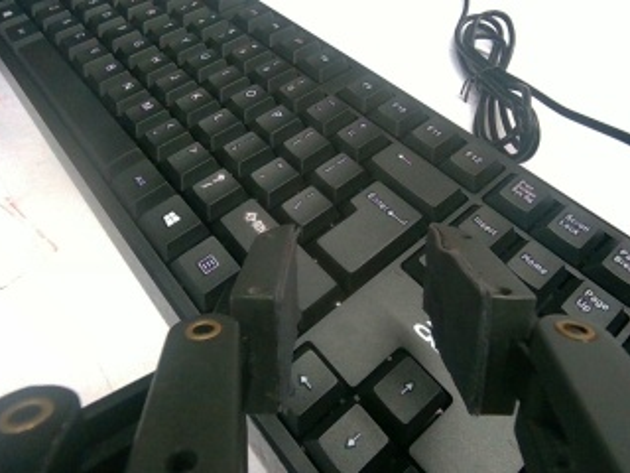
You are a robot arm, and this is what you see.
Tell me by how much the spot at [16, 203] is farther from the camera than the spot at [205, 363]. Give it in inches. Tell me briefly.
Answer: It's 4.6 inches farther away.
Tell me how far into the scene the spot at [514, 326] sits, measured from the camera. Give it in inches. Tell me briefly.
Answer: Roughly 2.8 inches.
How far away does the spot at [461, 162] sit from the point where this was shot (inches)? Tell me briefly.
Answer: It's 6.1 inches away.
